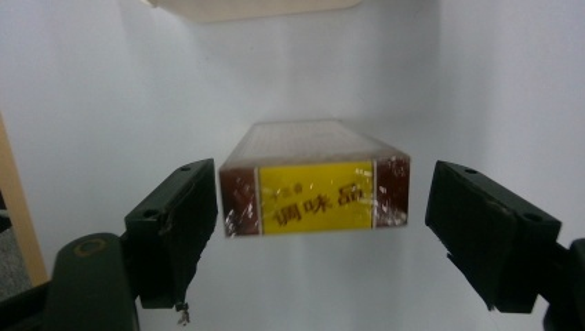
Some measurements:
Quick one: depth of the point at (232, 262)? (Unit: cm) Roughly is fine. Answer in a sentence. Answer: The range from the camera to the point at (232, 262) is 23 centimetres.
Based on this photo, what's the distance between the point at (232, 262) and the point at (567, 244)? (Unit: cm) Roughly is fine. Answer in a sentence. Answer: A straight line from the point at (232, 262) to the point at (567, 244) would be 26 centimetres long.
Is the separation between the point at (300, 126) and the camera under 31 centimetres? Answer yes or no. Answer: Yes
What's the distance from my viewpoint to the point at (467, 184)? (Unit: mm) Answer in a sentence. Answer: From where the picture was taken, the point at (467, 184) is about 84 millimetres away.
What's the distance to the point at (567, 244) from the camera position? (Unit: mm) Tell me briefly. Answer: The point at (567, 244) is at a depth of 230 millimetres.
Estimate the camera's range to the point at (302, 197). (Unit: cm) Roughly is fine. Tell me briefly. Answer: The point at (302, 197) sits 9 centimetres from the camera.
